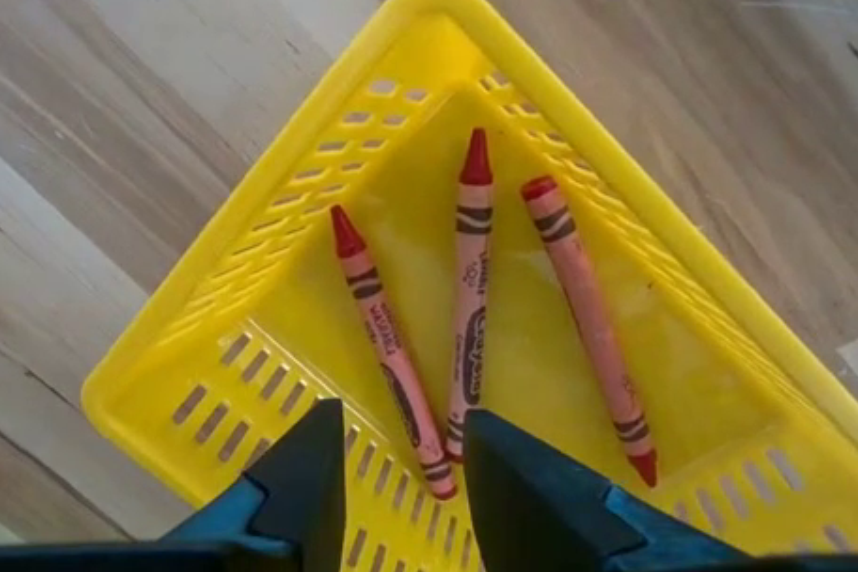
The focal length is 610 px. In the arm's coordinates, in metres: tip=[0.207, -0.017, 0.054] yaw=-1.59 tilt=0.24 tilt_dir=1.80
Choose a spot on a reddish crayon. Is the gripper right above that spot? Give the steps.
Reddish crayon: at (540, 192)
Going straight down, the gripper lands at: (452, 310)
Gap right in the image ≈ 0.018 m
Gap up in the image ≈ 0.032 m
Image right, in the arm's axes = (cos(yaw), sin(yaw)) = (cos(-1.59), sin(-1.59)) = (-0.019, -1.000)
Image up, in the arm's axes = (-sin(yaw), cos(yaw)) = (1.000, -0.019)
Move = gap right * image right + gap up * image up = 0.018 * (-0.019, -1.000) + 0.032 * (1.000, -0.019) = (0.032, -0.019) m
New position = tip + move = (0.207, -0.017) + (0.032, -0.019) = (0.239, -0.036) m
Distance to move = sqrt(0.032^2 + (-0.019)^2) = 0.037 m
Lined up (within 0.02 m)? 0.037 >= 0.02, so no
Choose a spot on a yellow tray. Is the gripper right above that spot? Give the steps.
Yellow tray: at (787, 475)
Going straight down, the gripper lands at: (452, 310)
Gap right in the image ≈ 0.086 m
Gap up in the image ≈ -0.033 m
Image right, in the arm's axes = (cos(yaw), sin(yaw)) = (cos(-1.59), sin(-1.59)) = (-0.019, -1.000)
Image up, in the arm's axes = (-sin(yaw), cos(yaw)) = (1.000, -0.019)
Move = gap right * image right + gap up * image up = 0.086 * (-0.019, -1.000) + (-0.033) * (1.000, -0.019) = (-0.035, -0.085) m
New position = tip + move = (0.207, -0.017) + (-0.035, -0.085) = (0.172, -0.102) m
Distance to move = sqrt((-0.035)^2 + (-0.085)^2) = 0.092 m
Lined up (within 0.02 m)? 0.092 >= 0.02, so no
